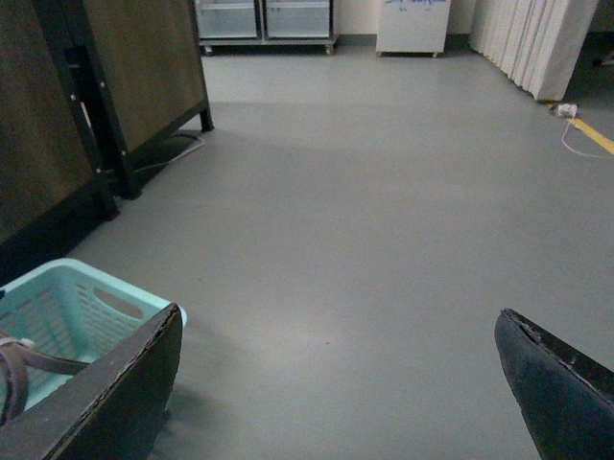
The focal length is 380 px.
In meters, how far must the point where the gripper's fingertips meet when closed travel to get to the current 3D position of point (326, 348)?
0.675

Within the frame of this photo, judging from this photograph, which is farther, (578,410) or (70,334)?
(70,334)

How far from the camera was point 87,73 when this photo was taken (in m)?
1.022

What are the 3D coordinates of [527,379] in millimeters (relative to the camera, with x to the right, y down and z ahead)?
(51, 33, 87)

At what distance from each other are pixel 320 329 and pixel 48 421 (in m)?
0.744

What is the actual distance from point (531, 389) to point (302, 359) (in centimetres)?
67.0

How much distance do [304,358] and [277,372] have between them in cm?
5.7

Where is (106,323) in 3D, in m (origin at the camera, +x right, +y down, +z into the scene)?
(-0.339, 0.150, 0.642)

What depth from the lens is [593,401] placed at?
7.0 centimetres

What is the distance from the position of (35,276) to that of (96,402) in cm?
65.4

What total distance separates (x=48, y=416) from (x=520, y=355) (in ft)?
0.317

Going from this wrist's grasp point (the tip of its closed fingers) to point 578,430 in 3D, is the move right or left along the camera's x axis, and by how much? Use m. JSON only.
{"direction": "right", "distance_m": 0.045}

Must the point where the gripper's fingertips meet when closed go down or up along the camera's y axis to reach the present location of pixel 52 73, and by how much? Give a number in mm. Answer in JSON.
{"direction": "up", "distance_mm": 415}

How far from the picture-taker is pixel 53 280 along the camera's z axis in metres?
0.617

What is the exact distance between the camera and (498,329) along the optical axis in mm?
100

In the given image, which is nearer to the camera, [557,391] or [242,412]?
[557,391]

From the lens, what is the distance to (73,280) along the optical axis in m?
0.621

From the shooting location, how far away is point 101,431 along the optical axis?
6.7cm

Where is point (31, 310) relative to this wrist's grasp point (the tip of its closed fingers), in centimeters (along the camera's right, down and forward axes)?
(-44.1, 9.6, 49.3)

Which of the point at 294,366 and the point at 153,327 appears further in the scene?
the point at 294,366

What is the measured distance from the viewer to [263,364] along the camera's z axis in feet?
2.348

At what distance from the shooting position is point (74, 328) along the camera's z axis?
0.661m

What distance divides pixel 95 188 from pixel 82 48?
0.368m

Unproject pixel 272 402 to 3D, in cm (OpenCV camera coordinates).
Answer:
(-5.9, 28.8, 65.3)

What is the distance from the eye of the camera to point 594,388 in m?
0.070
